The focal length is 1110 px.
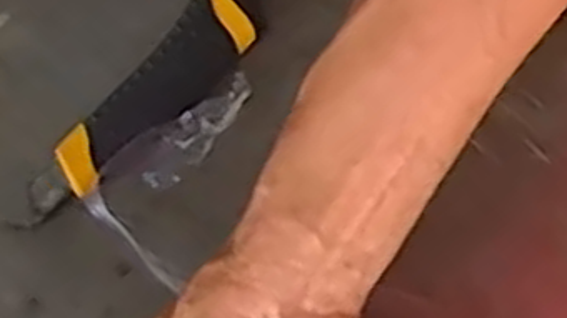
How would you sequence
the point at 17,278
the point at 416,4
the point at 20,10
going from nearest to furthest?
the point at 416,4 → the point at 17,278 → the point at 20,10

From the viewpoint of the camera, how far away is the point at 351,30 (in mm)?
393

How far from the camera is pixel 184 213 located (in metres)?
0.538

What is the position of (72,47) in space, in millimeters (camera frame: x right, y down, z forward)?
(-111, -59, 581)

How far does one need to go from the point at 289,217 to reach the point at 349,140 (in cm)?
3.4

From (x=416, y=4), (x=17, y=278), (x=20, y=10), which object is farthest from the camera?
(x=20, y=10)

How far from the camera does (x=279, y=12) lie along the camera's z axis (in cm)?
58.6

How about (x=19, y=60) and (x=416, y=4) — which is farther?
(x=19, y=60)

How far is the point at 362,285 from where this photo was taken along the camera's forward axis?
15.97 inches

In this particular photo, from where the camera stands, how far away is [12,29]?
23.00 inches

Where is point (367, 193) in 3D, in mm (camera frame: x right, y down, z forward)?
(30, 12, 392)

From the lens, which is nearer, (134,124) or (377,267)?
(377,267)

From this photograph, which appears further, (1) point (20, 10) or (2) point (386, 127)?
(1) point (20, 10)

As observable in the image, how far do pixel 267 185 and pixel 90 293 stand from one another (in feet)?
0.531

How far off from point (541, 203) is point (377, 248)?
161 mm

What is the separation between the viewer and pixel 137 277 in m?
0.524

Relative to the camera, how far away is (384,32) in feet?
1.278

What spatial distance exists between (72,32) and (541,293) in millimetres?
273

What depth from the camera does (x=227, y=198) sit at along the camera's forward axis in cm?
54.5

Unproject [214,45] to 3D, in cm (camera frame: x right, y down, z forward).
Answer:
(-3.5, -5.8, 56.4)

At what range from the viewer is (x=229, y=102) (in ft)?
1.830

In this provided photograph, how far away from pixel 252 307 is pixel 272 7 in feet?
0.797

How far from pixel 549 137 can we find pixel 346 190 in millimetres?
209
